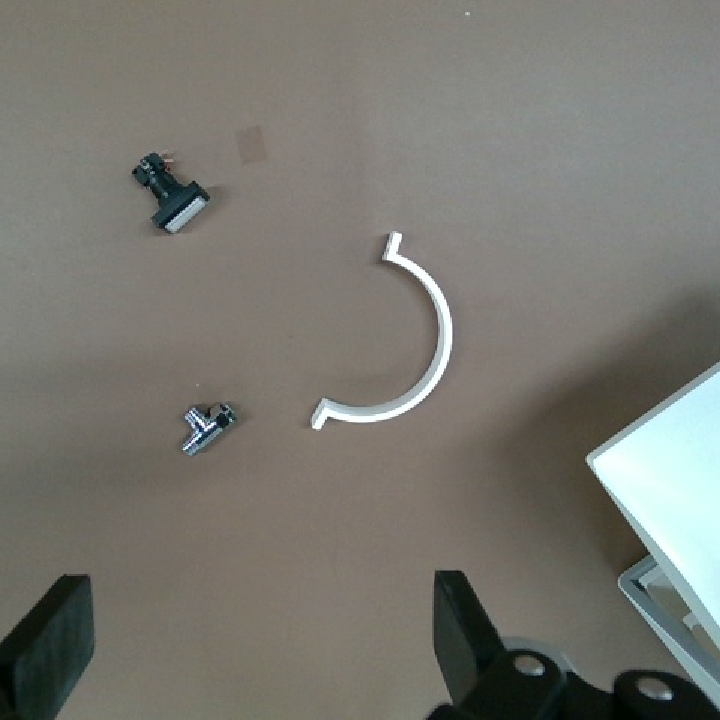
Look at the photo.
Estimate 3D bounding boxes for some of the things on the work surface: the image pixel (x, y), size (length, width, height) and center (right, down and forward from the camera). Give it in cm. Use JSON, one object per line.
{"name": "silver metal pipe fitting", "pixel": [206, 428], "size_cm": [5.9, 3.6, 1.6], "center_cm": [-14.8, 5.9, 53.9]}

